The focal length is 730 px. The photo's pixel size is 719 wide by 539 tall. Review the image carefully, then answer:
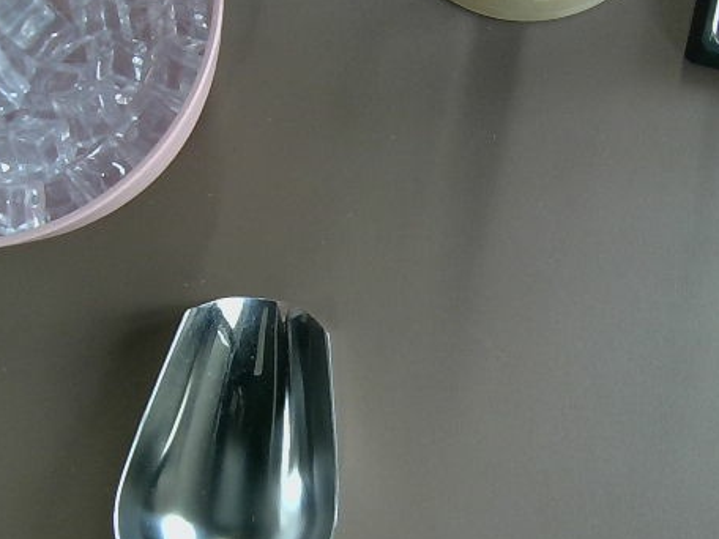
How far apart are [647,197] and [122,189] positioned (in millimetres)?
255

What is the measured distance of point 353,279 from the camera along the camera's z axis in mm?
366

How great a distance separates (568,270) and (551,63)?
0.347ft

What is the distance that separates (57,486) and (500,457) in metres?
0.220

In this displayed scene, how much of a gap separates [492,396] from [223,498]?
0.140m

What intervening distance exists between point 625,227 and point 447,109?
0.353ft

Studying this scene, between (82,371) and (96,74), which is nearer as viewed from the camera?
(96,74)

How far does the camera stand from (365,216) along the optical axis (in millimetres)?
370

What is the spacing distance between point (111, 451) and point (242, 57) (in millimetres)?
209

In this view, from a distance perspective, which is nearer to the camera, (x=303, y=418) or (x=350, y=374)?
(x=303, y=418)

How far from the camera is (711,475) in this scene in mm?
362

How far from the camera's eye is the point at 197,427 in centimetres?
33.0

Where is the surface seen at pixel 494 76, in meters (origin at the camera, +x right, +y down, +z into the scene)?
(0.068, -0.098, 0.378)

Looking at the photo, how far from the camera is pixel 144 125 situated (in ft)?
1.009

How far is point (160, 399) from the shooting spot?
32.8 centimetres

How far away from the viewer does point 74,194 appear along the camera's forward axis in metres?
0.296

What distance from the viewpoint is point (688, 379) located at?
1.201 ft

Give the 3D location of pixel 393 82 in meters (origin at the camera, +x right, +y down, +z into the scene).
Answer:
(0.017, -0.095, 0.377)

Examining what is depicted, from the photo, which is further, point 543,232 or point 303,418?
point 543,232

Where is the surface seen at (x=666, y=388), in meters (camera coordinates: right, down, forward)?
(0.152, 0.059, 0.365)

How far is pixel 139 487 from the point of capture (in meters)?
0.319
